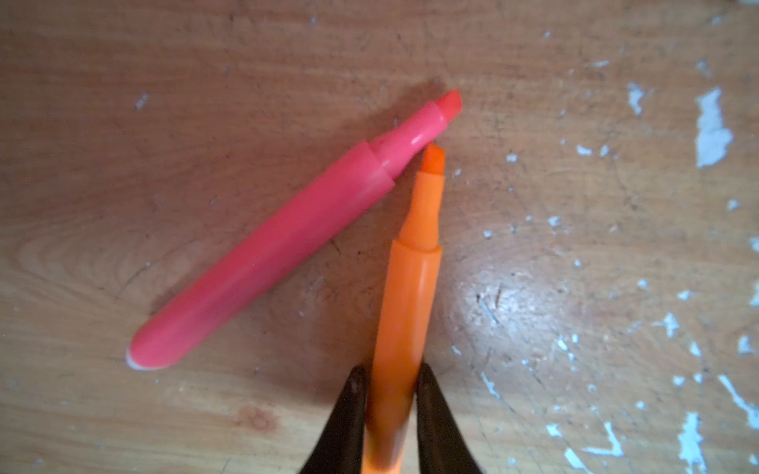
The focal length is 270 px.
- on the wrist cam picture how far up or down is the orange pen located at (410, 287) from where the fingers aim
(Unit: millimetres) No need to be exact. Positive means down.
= -39
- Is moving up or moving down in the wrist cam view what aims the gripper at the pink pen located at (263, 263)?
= up
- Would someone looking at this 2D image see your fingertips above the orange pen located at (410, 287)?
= no
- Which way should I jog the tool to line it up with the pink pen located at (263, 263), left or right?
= left
